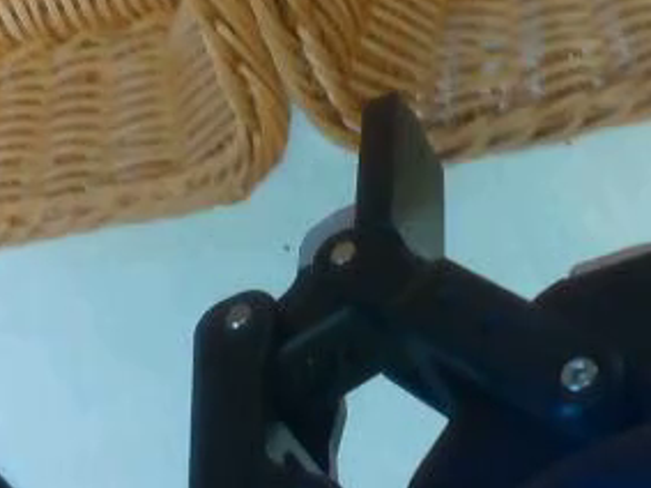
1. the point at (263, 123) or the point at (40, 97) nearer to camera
point at (263, 123)
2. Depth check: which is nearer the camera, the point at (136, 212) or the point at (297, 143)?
point at (136, 212)
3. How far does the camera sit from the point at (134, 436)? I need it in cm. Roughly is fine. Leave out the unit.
60
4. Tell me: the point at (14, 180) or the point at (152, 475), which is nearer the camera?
point at (14, 180)
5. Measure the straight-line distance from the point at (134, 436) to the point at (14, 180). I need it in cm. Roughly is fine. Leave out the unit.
20
